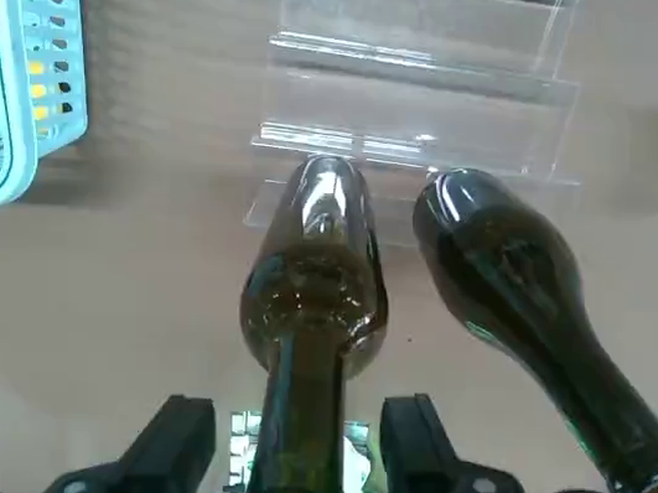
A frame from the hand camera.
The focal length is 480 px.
The z-distance from the camera to the spot at (298, 148) is 22 inches.
As for the spot at (614, 471) and the spot at (537, 429), the farther away is the spot at (537, 429).
The real-world distance between the spot at (357, 388) and the spot at (614, 471) is approximately 21 inches.
Of the spot at (357, 388) and the spot at (76, 95), the one farther from the camera is the spot at (357, 388).
In this image, the depth of the spot at (382, 93) is roughly 21 inches.
The picture puts the spot at (252, 123) at a depth of 21 inches.
The spot at (252, 123) lies at a distance from the spot at (537, 429) of about 23 inches.
